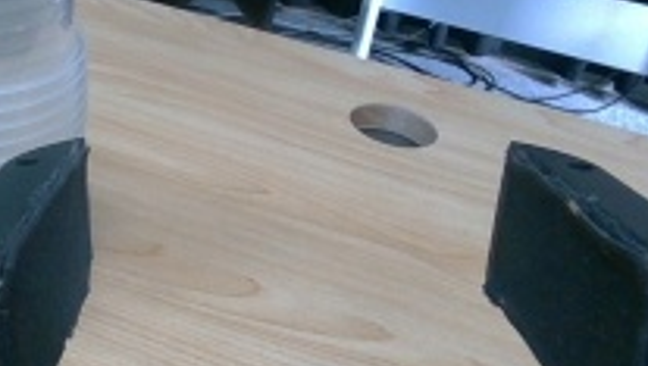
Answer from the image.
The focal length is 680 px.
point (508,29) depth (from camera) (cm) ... 166.3
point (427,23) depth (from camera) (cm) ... 211.8
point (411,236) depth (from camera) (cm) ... 30.9
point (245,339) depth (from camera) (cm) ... 23.6
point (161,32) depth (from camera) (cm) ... 44.3
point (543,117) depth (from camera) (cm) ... 44.6
